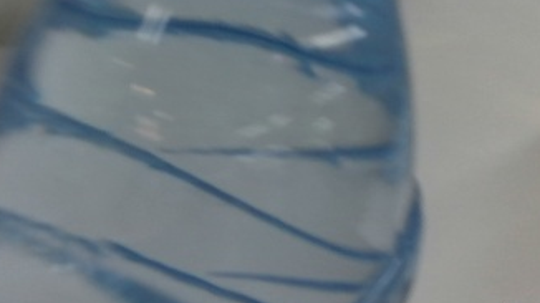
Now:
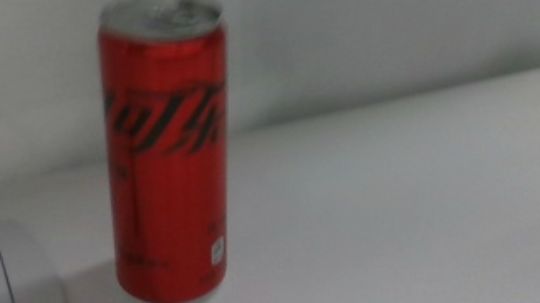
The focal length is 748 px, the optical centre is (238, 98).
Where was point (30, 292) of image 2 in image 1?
out of view
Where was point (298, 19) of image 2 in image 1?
out of view
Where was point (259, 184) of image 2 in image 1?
out of view
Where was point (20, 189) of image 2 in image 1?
out of view
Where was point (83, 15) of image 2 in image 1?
out of view
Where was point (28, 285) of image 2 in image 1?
out of view
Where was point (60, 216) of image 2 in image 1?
out of view
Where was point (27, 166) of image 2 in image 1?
out of view
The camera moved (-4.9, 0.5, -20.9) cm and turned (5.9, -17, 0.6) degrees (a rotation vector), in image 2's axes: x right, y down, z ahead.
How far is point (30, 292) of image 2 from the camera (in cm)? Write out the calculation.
Same point in image 1: out of view, so can't triangulate
Depth ≈ 36.7 cm
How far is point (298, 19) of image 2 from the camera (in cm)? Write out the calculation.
Same point in image 1: out of view, so can't triangulate
Depth ≈ 48.9 cm
